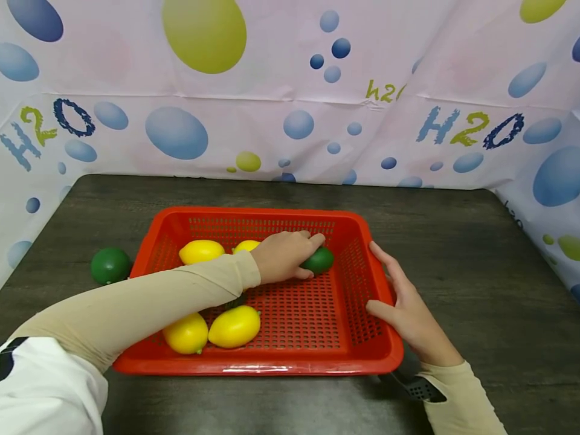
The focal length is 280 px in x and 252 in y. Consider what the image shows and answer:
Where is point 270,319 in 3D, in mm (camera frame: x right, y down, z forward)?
(-32, 181, 456)

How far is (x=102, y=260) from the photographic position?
450 millimetres

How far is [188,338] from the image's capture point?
38.5cm

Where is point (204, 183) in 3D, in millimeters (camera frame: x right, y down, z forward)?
(-201, -87, 654)

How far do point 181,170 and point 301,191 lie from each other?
0.921 feet

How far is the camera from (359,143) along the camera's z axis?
1.924ft

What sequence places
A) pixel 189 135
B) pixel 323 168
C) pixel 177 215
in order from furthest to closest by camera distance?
pixel 323 168 > pixel 189 135 > pixel 177 215

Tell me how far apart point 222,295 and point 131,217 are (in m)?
0.348

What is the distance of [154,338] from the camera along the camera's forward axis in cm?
38.7

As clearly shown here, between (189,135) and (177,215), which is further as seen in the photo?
(189,135)

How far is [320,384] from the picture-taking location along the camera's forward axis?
1.332 feet

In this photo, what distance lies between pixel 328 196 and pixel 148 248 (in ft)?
1.374

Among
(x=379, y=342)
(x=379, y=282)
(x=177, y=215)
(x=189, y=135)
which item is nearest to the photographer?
(x=379, y=342)

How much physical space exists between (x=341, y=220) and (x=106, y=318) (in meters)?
0.367

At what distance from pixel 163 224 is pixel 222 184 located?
0.786 ft

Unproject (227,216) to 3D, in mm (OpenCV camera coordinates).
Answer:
(-109, -1, 493)

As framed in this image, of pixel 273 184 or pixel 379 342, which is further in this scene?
pixel 273 184

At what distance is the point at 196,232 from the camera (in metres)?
0.498

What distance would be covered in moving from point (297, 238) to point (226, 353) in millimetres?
204

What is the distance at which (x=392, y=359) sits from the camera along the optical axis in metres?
0.344

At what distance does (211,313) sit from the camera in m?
0.457

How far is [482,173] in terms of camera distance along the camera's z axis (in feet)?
2.237

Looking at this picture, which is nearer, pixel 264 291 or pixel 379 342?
pixel 379 342
